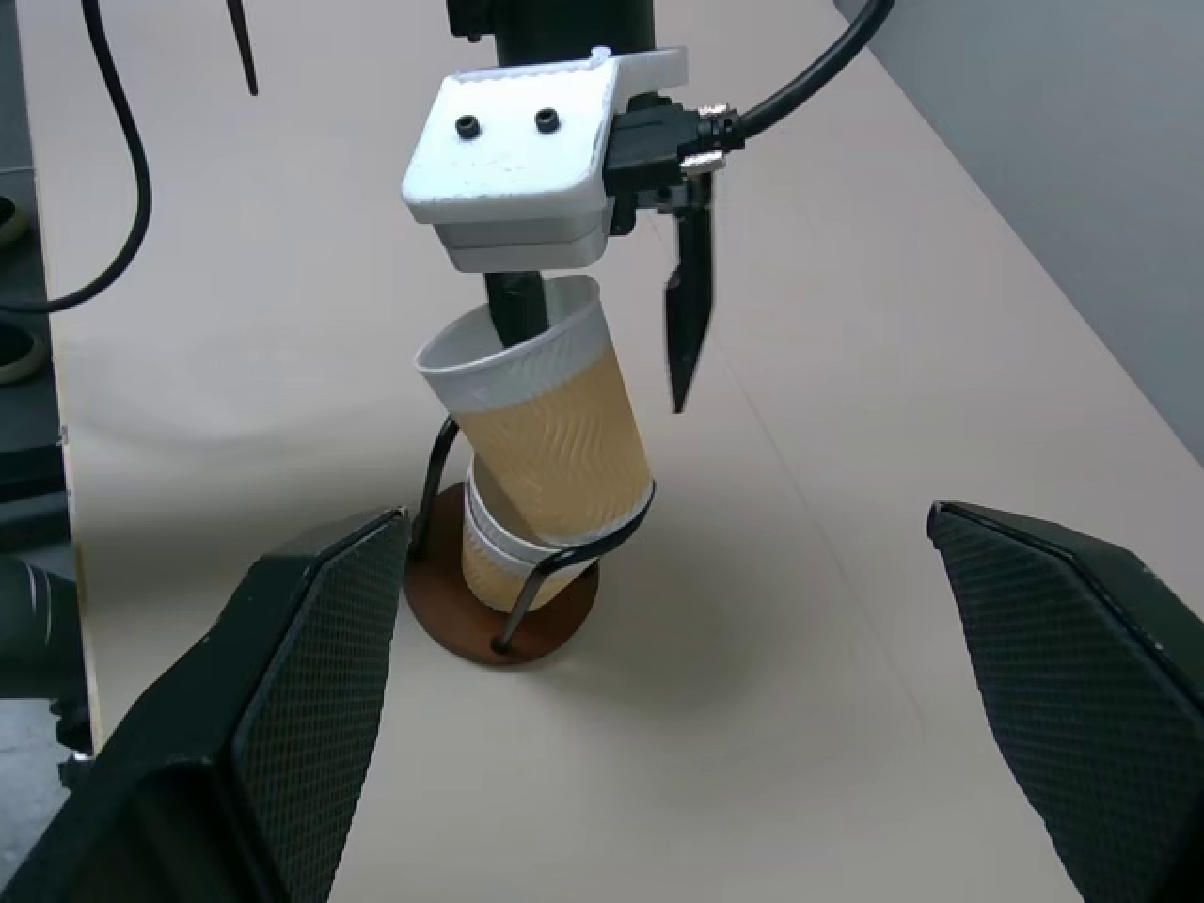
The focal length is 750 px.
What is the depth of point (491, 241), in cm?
19.0
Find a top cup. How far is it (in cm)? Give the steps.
Location: (540, 405)
Opposite edges: (472, 446), (626, 389)
Size in the image = √((626 − 472)² + (446 − 389)²) = 164 px
Physical size ≈ 6.0 cm
Depth = focal length × physical size ÷ size in the image = 750 × 6.0 ÷ 164 = 27.4 cm
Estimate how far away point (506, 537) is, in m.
0.302
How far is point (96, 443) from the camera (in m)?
0.384
